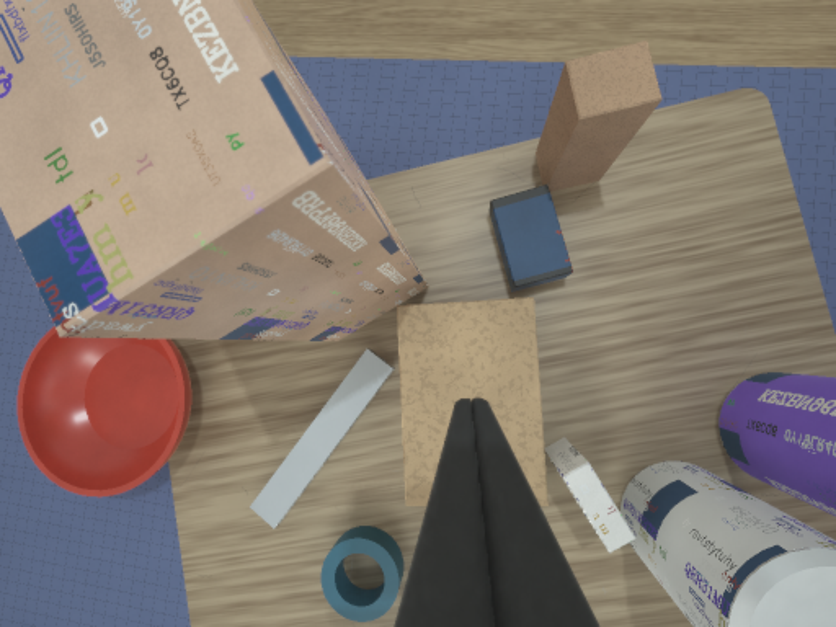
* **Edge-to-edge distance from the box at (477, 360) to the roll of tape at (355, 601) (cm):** 3.8 centimeters
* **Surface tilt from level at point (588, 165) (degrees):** 90°
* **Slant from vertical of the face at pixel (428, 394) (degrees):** 90°
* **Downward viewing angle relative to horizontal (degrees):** 82°
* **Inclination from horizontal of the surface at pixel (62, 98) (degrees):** 0°
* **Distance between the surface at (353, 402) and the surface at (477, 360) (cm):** 9.3 centimeters
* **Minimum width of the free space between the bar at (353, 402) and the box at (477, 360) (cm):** 1.0 centimeters
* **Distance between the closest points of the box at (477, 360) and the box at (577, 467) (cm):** 0.5 centimeters
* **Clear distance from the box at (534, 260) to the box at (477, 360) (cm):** 0.8 centimeters
